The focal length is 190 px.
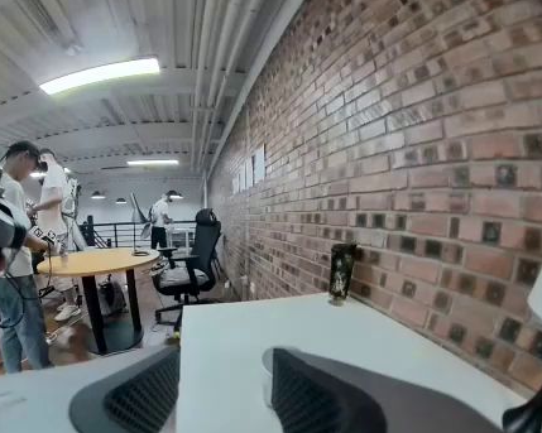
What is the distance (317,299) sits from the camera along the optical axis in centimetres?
66.9

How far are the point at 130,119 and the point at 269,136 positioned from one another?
3.228 m

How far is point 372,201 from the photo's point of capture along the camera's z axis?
673mm

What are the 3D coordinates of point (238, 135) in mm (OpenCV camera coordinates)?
(-399, -1076, 2474)

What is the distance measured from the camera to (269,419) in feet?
0.610

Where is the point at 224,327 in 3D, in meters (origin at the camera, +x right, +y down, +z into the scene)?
(-0.116, 0.292, 0.436)

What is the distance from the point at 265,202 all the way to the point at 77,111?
3.723m

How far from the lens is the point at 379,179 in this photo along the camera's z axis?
64.4 cm

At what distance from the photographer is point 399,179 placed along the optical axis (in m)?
0.573

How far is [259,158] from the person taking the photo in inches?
68.36

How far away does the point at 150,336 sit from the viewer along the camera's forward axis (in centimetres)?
126.3

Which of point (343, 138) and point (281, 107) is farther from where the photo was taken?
point (281, 107)

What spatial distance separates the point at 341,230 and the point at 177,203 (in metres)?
4.787

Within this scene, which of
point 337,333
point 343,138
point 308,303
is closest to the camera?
point 337,333

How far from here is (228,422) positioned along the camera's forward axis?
0.171 m

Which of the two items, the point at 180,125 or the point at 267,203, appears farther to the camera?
the point at 180,125

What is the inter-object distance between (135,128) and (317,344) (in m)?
4.420

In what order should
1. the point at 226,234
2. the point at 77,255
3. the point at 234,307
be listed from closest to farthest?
1. the point at 234,307
2. the point at 77,255
3. the point at 226,234

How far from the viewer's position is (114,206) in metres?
4.159

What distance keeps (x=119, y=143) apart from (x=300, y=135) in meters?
3.877

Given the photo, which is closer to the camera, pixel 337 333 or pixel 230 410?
pixel 230 410

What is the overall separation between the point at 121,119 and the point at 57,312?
3412 mm

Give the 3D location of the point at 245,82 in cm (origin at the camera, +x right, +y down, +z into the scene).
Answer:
(-23.3, -160.6, 211.6)
